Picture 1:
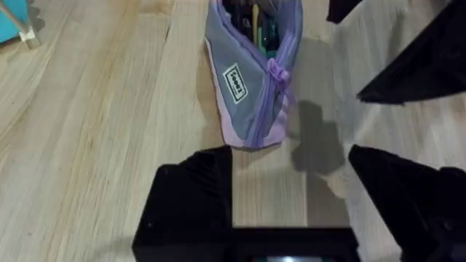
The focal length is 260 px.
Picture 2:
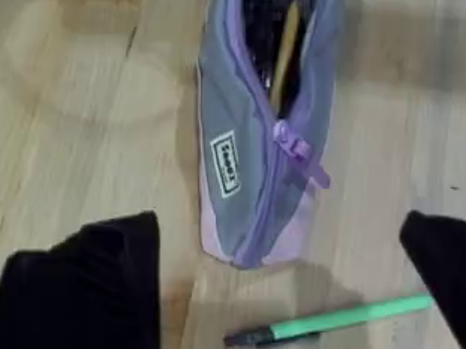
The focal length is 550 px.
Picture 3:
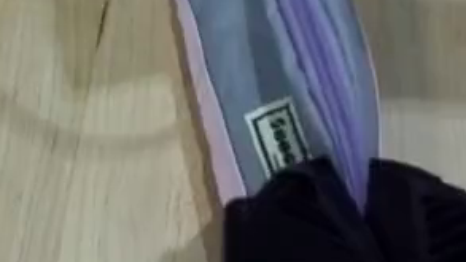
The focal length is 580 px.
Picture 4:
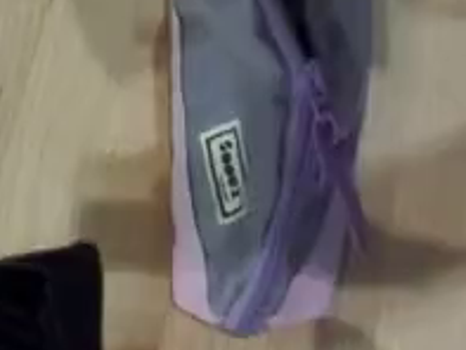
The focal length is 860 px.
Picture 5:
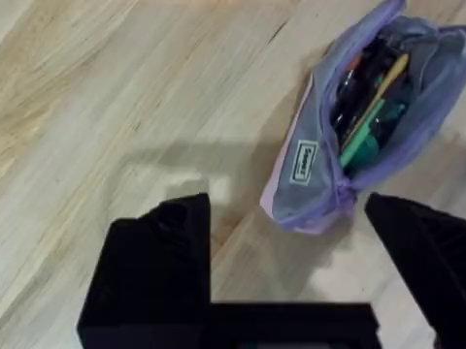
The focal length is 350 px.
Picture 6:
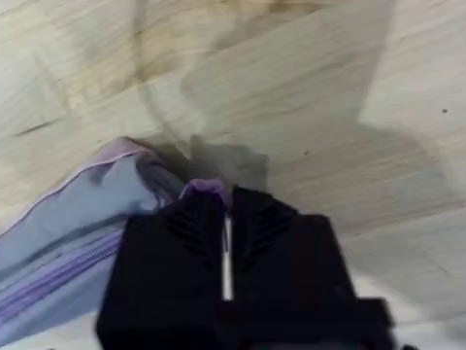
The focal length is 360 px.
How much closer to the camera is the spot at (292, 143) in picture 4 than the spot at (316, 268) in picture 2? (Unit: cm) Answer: 8 centimetres.
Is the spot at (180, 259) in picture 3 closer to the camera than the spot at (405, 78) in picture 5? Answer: Yes.
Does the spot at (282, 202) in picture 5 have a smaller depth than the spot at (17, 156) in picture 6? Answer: No.
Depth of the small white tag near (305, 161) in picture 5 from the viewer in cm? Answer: About 31 centimetres.
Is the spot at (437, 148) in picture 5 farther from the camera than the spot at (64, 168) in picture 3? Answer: Yes.
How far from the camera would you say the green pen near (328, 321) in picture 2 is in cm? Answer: About 38 centimetres.
